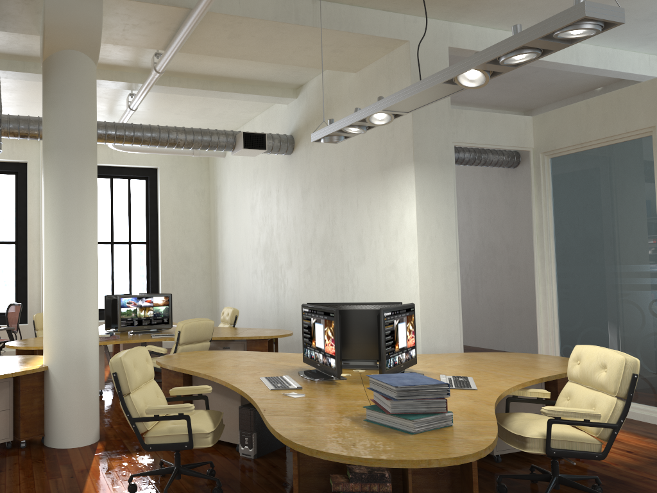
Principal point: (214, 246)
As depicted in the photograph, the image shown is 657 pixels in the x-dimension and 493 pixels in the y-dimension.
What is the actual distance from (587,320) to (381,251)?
2344 millimetres

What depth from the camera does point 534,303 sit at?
33.7 ft

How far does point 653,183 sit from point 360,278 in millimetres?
3159

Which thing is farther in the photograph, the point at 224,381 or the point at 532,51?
the point at 224,381

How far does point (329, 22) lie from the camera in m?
6.05

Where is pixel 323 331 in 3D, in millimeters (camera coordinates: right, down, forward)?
(837, 657, 4400)

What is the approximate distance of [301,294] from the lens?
28.8 feet

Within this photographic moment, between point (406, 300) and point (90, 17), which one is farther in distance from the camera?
point (406, 300)

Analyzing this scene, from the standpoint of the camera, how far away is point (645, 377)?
579cm

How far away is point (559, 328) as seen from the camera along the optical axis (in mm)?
6686

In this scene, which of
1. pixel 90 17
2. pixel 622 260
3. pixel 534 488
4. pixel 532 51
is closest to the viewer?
pixel 532 51

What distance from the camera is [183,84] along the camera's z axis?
27.2ft

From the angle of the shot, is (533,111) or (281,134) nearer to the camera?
(281,134)

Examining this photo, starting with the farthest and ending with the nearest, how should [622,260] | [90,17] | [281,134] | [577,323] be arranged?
1. [281,134]
2. [577,323]
3. [622,260]
4. [90,17]

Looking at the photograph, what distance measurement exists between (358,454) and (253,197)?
8.20 meters

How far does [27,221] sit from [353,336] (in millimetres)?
8566

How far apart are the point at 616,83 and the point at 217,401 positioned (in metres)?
8.28

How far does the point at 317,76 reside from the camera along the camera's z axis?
27.3ft

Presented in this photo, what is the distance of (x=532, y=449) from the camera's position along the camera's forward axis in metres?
3.57

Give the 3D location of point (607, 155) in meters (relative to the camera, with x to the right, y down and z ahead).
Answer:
(4.24, -0.98, 6.14)

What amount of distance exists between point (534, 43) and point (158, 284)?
9.90m

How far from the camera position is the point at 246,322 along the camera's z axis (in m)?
10.8

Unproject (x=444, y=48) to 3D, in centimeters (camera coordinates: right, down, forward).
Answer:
(265, -228, 655)
